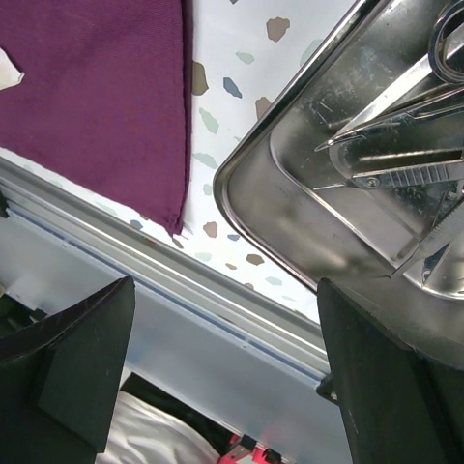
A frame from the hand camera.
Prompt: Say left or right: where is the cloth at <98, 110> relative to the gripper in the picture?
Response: left

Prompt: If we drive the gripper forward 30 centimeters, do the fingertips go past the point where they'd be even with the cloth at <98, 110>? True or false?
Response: true

